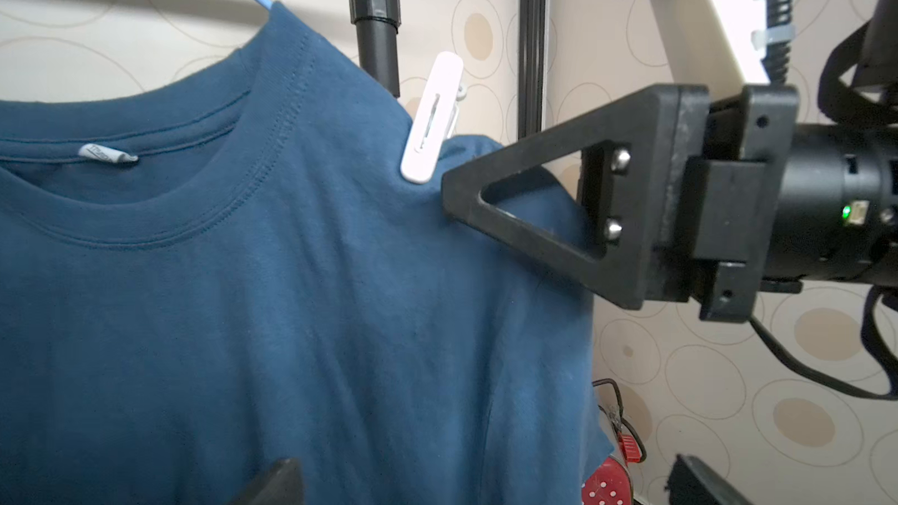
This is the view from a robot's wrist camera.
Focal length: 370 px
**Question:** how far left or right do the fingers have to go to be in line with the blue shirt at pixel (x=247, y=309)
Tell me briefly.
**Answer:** Close to 0.116 metres to the left.

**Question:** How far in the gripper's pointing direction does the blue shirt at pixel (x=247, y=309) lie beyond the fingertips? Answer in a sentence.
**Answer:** It's 0.090 metres.

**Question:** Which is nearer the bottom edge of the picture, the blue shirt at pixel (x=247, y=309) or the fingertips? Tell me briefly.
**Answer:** The fingertips are nearer the bottom of the picture than the blue shirt at pixel (x=247, y=309).

